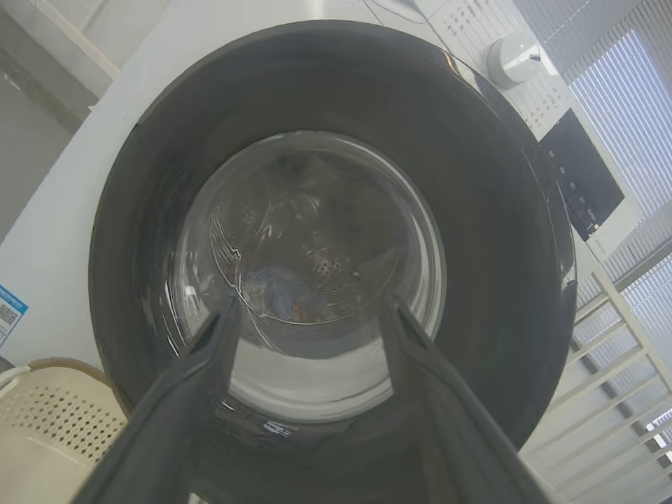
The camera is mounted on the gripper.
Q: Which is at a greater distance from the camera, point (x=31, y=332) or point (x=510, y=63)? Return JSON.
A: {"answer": "point (x=31, y=332)"}
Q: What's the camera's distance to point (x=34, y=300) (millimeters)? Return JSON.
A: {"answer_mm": 384}
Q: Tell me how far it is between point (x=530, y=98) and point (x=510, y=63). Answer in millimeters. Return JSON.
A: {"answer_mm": 54}
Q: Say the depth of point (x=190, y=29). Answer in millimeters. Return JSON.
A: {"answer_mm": 316}
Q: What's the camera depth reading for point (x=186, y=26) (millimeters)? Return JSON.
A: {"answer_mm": 315}
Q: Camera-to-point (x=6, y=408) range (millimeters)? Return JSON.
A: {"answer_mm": 374}
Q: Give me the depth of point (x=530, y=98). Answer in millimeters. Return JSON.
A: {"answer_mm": 372}
